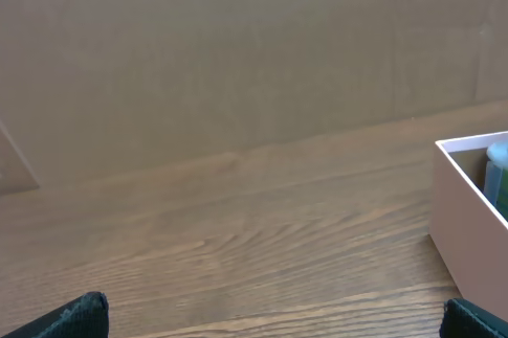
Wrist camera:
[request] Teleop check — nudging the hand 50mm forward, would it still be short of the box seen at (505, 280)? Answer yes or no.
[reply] Yes
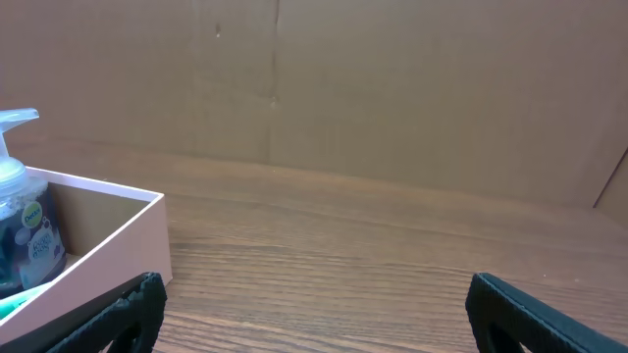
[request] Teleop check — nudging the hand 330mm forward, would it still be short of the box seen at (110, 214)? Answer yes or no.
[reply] No
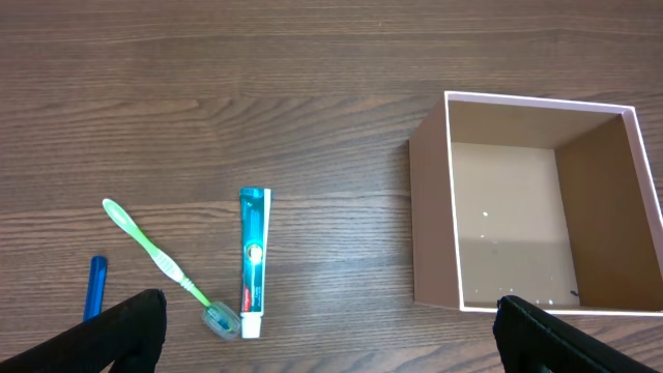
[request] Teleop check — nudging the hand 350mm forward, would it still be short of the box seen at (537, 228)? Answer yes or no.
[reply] No
